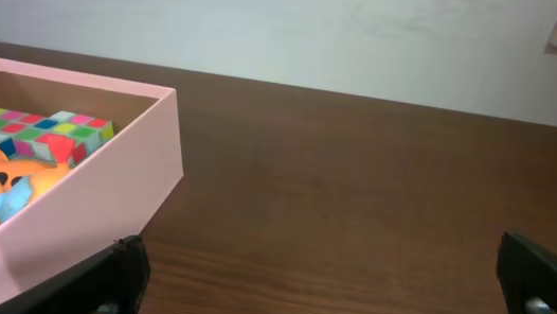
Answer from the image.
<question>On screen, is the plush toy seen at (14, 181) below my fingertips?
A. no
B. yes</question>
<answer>A</answer>
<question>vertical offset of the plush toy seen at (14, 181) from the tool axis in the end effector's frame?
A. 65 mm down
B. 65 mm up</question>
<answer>A</answer>
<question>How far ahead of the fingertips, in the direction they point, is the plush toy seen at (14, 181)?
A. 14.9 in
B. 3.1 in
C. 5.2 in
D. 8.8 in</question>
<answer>C</answer>
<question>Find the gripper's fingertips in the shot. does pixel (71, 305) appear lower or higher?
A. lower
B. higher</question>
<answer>A</answer>
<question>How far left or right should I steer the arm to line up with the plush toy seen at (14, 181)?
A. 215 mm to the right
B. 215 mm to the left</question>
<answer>B</answer>
